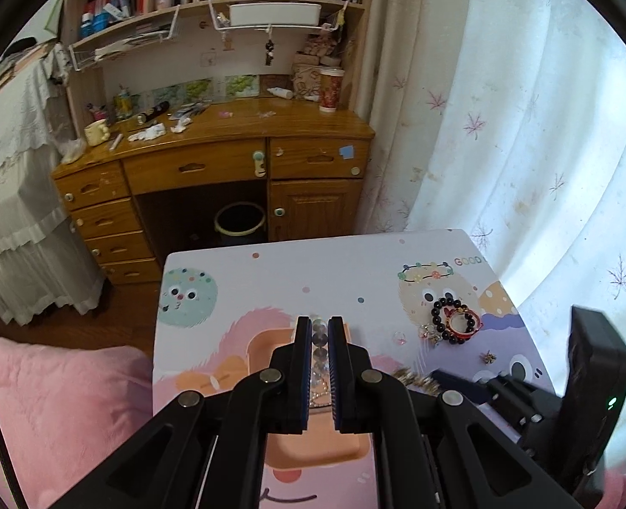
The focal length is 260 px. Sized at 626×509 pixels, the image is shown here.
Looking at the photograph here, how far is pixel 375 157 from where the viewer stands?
0.83m

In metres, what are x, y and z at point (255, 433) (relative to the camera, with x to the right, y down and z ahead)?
(-0.015, 0.047, 0.056)

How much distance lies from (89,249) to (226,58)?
1.05 meters

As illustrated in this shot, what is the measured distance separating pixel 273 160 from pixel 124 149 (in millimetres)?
501

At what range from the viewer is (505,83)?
328 millimetres

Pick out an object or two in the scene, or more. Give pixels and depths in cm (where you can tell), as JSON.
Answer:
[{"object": "table", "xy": [274, 277], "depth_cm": 43.1}, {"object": "pearl bracelet", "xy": [318, 354]}, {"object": "pink tray", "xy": [316, 443], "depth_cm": 25.9}, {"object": "wooden desk", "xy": [214, 158], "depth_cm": 72.8}, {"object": "white curtain", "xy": [528, 141]}, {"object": "dark bead bracelet", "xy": [441, 311]}]

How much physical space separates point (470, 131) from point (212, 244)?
3.920ft

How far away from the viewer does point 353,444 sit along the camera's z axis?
25.9cm

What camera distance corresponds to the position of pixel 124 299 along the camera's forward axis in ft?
3.41

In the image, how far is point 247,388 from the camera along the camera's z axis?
7.3cm

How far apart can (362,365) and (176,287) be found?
397 millimetres

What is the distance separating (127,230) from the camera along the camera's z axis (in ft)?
2.71

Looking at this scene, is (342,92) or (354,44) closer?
(354,44)

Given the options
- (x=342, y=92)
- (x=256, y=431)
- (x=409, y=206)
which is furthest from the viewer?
(x=342, y=92)

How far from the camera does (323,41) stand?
830mm

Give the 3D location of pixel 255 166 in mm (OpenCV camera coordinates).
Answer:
(-183, -277, 781)

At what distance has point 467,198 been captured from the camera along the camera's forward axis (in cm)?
53.8
